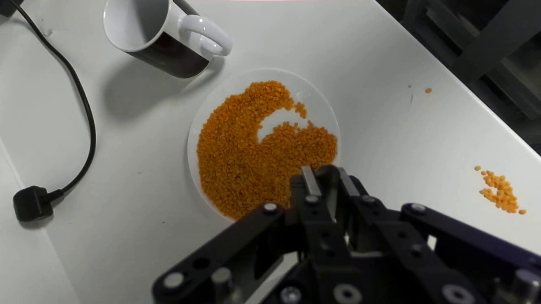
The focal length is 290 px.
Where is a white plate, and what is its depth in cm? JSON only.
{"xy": [305, 93], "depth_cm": 33.8}
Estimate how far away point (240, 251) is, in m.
0.09
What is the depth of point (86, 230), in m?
0.43
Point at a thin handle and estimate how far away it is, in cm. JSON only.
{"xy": [194, 23], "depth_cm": 29.8}
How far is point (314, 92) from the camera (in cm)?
33.6
